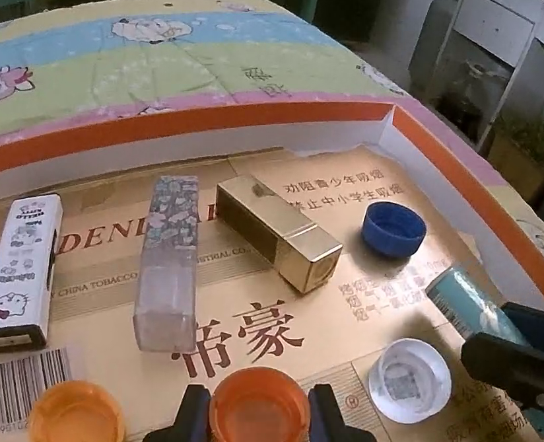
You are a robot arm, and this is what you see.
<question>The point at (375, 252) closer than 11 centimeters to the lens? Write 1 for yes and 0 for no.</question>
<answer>0</answer>
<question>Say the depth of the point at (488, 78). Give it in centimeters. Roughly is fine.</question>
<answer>127 centimeters</answer>
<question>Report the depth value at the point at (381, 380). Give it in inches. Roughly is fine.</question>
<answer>5 inches</answer>
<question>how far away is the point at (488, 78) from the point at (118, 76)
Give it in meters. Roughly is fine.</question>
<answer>1.40 meters</answer>
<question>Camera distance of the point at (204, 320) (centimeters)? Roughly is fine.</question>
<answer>14 centimeters</answer>
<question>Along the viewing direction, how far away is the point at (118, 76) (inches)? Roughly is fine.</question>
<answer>12 inches</answer>
